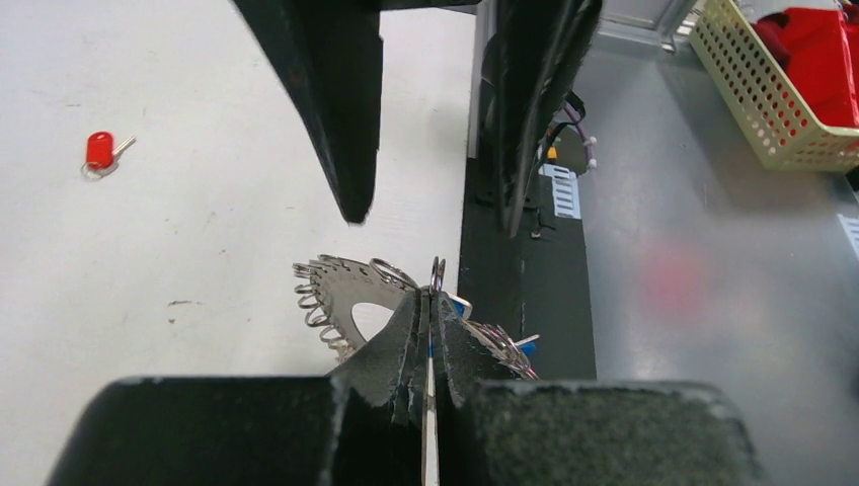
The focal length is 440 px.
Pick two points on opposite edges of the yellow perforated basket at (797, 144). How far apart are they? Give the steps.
Physical size ~ 27.1 cm
Opposite edges: (694, 27), (834, 170)
Size in the image = sqrt((834 - 694)**2 + (170 - 27)**2) = 200 px
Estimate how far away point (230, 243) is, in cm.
39.0
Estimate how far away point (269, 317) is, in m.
0.362
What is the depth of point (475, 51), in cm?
57.3
